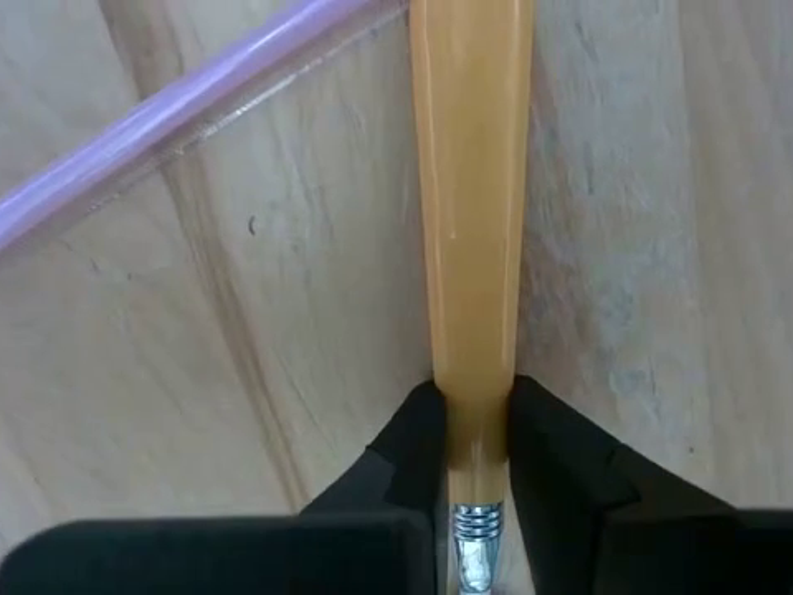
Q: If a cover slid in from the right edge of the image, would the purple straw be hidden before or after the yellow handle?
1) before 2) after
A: 2)
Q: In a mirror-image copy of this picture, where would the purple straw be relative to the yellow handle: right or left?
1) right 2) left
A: 1)
